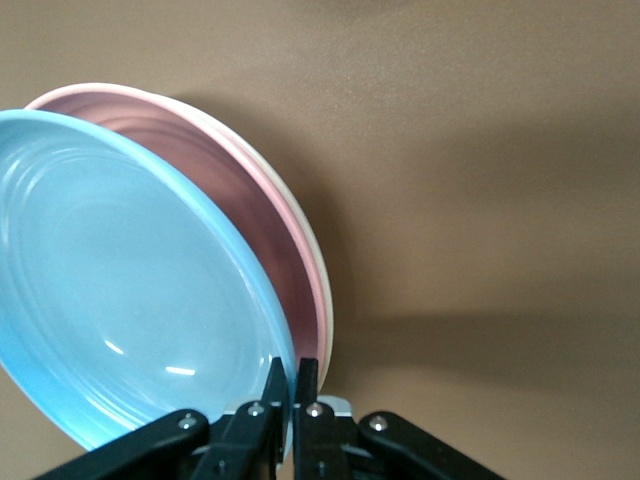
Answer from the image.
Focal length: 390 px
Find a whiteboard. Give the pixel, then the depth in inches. I can't find the whiteboard in this picture.
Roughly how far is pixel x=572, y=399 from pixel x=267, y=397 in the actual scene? Somewhere around 5.3 in.
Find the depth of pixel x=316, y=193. It's roughly 7.1 in from the lens.
